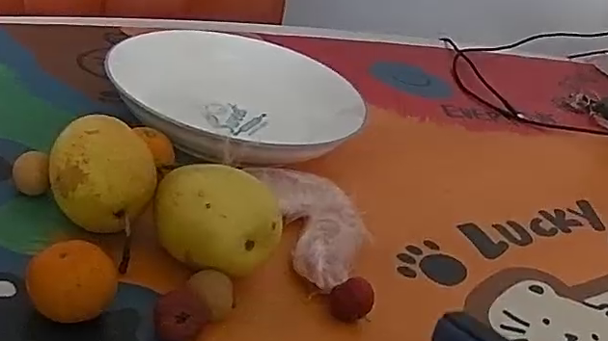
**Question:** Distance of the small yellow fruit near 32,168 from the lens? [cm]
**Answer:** Approximately 42.7 centimetres.

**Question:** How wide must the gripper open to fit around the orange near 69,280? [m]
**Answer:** 0.044 metres wide.

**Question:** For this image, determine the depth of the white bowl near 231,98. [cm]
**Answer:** Estimated at 59.2 centimetres.

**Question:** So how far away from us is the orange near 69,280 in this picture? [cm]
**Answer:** It's 32.8 centimetres away.

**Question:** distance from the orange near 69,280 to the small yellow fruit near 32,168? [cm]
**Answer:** Roughly 11.8 centimetres.

